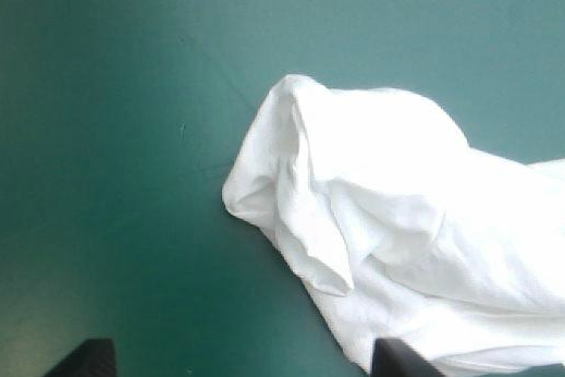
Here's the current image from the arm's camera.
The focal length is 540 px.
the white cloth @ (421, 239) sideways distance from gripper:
Right: 9 centimetres.
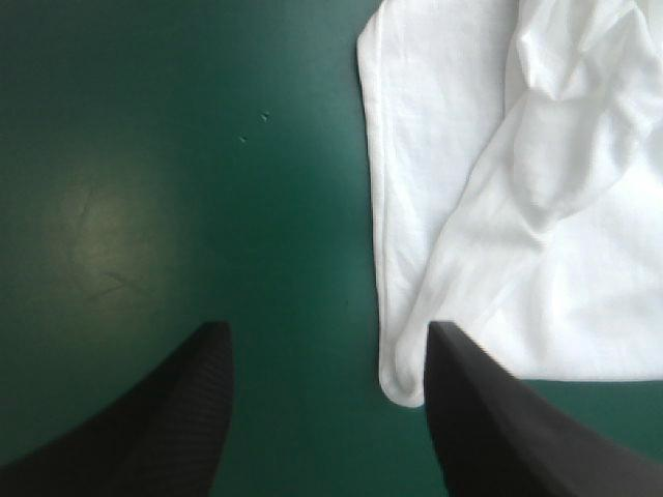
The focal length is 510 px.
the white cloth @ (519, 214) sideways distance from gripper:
Right: 8 centimetres.
